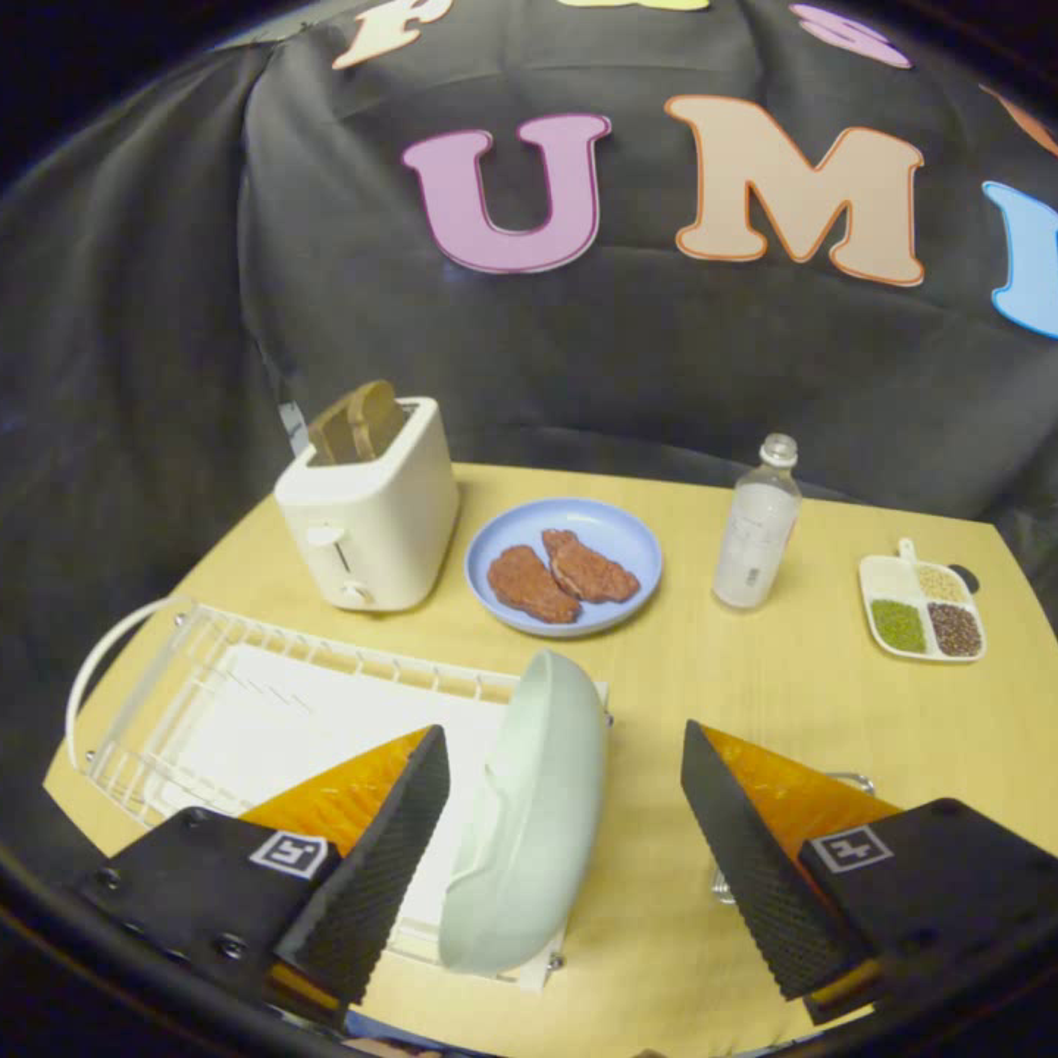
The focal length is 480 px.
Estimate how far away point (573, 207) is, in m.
0.481
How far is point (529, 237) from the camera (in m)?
0.526
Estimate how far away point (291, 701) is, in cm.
36.4
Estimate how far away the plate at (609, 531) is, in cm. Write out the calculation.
Real size ≈ 19.7 cm
Edges: (466, 567), (661, 567)
Size in the image = 661 − 466 = 195 px
Distance = focal length × real size ÷ size in the image = 480 × 19.7 ÷ 195 = 48.5 cm
